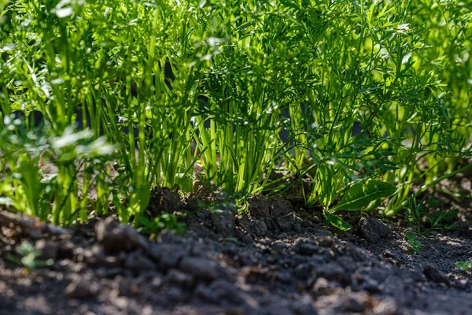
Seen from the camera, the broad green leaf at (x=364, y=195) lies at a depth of 84.2 cm.
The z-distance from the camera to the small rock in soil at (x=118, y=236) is 60.5 cm.
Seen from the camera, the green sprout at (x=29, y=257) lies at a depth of 58.5 cm.
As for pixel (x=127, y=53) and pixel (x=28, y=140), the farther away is pixel (x=127, y=53).
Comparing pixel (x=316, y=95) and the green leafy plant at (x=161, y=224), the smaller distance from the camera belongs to the green leafy plant at (x=161, y=224).
